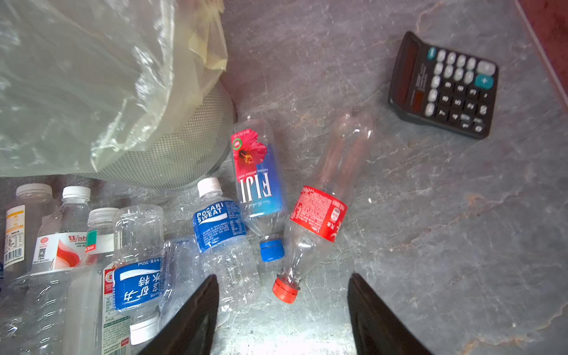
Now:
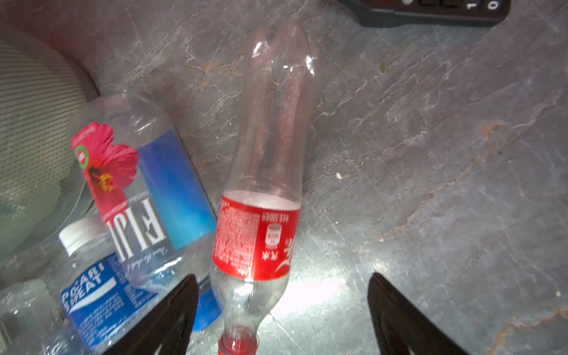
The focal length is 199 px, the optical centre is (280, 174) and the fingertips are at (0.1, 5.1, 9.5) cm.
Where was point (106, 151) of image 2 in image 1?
[252, 144]
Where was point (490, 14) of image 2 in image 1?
[477, 133]
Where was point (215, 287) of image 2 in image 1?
[288, 236]
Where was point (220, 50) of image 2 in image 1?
[312, 110]
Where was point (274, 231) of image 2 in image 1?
[336, 212]
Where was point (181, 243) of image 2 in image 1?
[277, 203]
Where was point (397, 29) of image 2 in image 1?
[421, 126]
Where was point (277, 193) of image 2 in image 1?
[339, 193]
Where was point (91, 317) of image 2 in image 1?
[212, 229]
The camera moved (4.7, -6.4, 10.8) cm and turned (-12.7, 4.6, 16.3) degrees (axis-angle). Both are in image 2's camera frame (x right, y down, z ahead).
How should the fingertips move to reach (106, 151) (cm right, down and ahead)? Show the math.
Same point in image 1: (252, 144)
Lens distortion: small
With the camera's turn undone = (252, 144) rotated by (12.7, -4.6, -16.3) degrees = (219, 109)
Shift in x = 219 - 106 = 113 px
Pixels from centre = 219 - 280 = -61 px
Depth = (focal length * move right - pixels from centre * move ahead) / shift = (199 * 4.7 - (-61) * 10.8) / 113 = (935.3 - (-658.8)) / 113 = 1594.1 / 113 = 14.1 cm
Right of the camera = (x - centre x) * depth / focal length = (106 - 280) * 14.1 / 199 = -12.3 cm
Down from the camera = (y - centre y) * depth / focal length = (151 - 174) * 14.1 / 199 = -1.6 cm
From the fingertips = (right, down, depth) - fingertips = (-12.3, -1.6, 14.1) - (0.1, 5.1, 9.5) = (-12.4, -6.7, 4.6) cm
Would closing now pinch that exact spot? no
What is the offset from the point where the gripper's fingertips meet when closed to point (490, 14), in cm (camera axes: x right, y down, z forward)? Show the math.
Same point in image 1: (477, 133)
Lens distortion: small
With the camera's turn undone = (477, 133) rotated by (12.7, -4.6, -16.3) degrees = (440, 34)
Shift in x = 440 - 490 = -50 px
Pixels from centre = 440 - 280 = 160 px
Depth = (focal length * move right - pixels from centre * move ahead) / shift = (199 * 4.7 - 160 * 10.8) / (-50) = (935.3 - 1728) / (-50) = -792.7 / (-50) = 15.9 cm
Right of the camera ~ 16.9 cm
Down from the camera ~ -12.0 cm
From the fingertips = (right, down, depth) - fingertips = (16.9, -12.0, 15.9) - (0.1, 5.1, 9.5) = (16.8, -17.1, 6.4) cm
Would closing now pinch that exact spot? no
